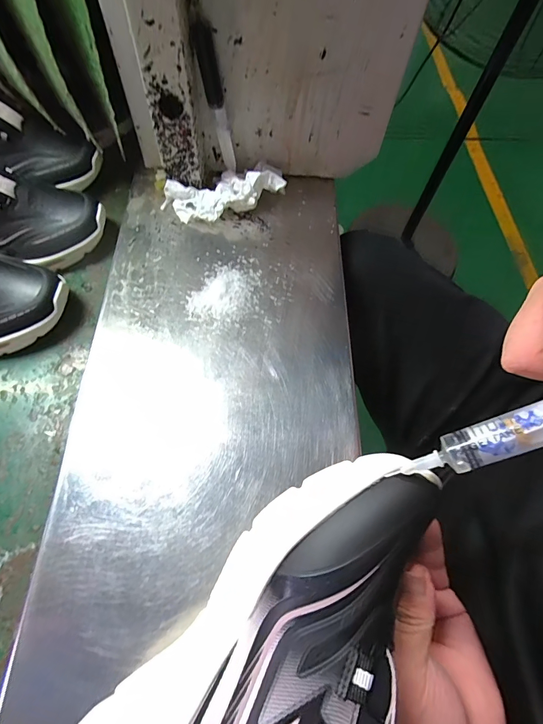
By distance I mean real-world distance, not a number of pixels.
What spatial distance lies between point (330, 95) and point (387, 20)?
6.9 centimetres

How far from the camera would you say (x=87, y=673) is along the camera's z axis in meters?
0.227

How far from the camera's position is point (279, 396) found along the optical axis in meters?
0.314

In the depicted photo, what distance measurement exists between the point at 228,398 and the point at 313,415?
0.242 ft

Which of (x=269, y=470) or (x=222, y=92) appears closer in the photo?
(x=269, y=470)

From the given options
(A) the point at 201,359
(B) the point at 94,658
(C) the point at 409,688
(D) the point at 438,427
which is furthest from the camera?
(D) the point at 438,427

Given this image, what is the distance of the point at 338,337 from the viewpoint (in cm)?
34.4

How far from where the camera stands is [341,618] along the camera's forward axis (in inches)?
5.77

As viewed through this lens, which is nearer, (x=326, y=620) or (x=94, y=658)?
(x=326, y=620)

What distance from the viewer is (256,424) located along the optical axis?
30.2cm

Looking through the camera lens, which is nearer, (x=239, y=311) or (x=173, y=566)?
(x=173, y=566)

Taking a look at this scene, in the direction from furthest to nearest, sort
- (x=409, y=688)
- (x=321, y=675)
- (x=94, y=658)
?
(x=94, y=658)
(x=409, y=688)
(x=321, y=675)

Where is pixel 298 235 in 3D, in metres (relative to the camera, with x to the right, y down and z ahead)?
(0.029, -0.137, 0.396)

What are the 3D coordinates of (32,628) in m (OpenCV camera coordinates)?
(-0.156, 0.173, 0.237)

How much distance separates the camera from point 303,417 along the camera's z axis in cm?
30.7

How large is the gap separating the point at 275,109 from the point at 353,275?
18.4 centimetres

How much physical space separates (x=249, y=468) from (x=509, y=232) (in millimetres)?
1447

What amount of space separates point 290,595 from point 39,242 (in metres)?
0.383

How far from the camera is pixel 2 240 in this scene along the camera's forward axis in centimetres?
35.4

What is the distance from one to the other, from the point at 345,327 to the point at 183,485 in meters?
0.200

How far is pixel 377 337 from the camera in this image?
41.5cm

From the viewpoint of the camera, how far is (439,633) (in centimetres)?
20.8

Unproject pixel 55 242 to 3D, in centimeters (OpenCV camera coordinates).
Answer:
(-21.7, -12.0, 36.6)
